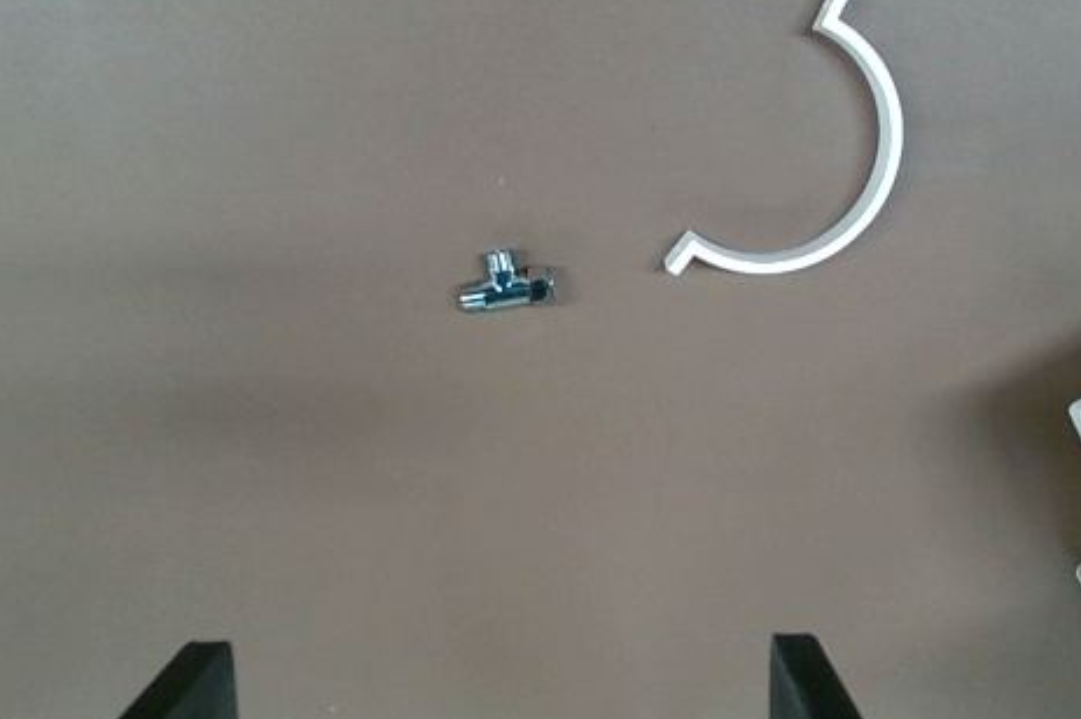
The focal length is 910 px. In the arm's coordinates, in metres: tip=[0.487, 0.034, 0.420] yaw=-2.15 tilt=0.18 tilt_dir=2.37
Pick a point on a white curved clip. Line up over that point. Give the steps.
White curved clip: at (689, 246)
Going straight down, the gripper lands at: (571, 238)
Gap right in the picture ≈ 0.073 m
Gap up in the picture ≈ -0.001 m
Picture right, in the arm's axes = (cos(yaw), sin(yaw)) = (cos(-2.15), sin(-2.15)) = (-0.547, -0.837)
Picture up, in the arm's axes = (-sin(yaw), cos(yaw)) = (0.837, -0.547)
Move = gap right × picture right + gap up × picture up = 0.073 × (-0.547, -0.837) + (-0.001) × (0.837, -0.547) = (-0.041, -0.061) m
Target = tip + move = (0.487, 0.034) + (-0.041, -0.061) = (0.446, -0.027) m
Length of the move = √((-0.041)² + (-0.061)²) = 0.073 m
Lined up already (within 0.02 m)? 0.073 ≥ 0.02, so no
